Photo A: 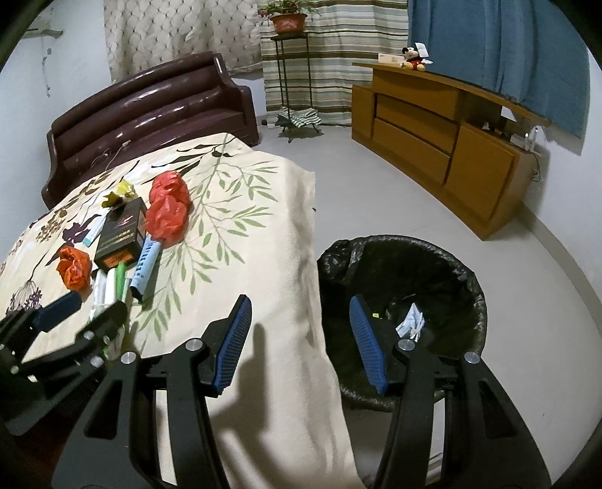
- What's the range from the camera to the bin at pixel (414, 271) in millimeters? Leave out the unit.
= 332
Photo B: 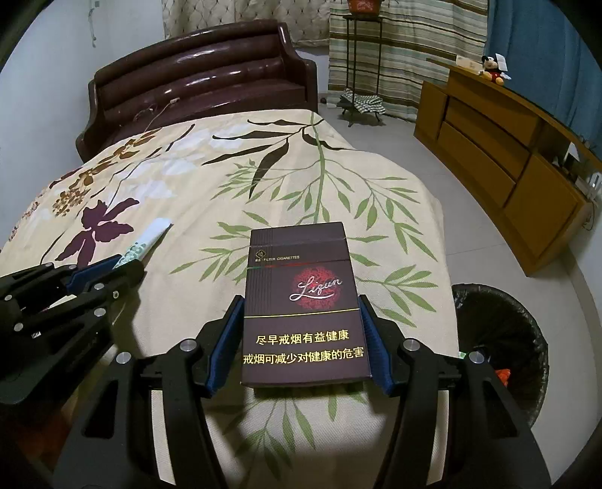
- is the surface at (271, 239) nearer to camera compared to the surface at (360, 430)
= No
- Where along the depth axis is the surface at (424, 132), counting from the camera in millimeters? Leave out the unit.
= 1399
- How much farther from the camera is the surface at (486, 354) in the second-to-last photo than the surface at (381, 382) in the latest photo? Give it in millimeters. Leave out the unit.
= 485
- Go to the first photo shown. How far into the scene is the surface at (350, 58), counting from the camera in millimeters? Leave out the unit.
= 1518
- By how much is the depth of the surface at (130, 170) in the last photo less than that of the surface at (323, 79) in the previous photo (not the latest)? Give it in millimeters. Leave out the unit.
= 1468
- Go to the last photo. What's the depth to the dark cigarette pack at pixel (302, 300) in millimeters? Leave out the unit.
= 104
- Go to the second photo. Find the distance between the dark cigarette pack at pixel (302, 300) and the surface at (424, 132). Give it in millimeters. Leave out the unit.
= 1789
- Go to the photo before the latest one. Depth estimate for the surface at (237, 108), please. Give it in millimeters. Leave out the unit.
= 1622
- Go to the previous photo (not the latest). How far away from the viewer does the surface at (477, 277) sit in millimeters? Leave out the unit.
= 781
